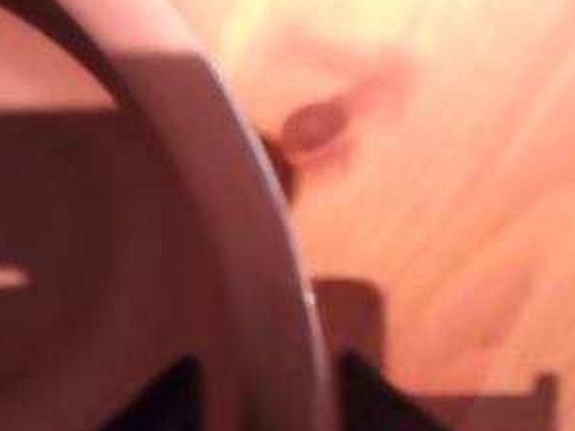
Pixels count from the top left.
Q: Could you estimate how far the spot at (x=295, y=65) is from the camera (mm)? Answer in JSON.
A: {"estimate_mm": 193}
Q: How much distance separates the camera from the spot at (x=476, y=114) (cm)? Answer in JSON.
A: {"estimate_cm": 20.0}
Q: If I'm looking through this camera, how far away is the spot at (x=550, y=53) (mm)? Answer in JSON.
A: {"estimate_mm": 198}
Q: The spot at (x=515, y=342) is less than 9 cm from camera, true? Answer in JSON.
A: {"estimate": false}
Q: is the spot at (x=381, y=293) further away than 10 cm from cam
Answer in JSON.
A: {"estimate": true}
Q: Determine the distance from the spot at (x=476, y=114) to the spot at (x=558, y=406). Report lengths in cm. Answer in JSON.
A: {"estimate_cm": 7.6}
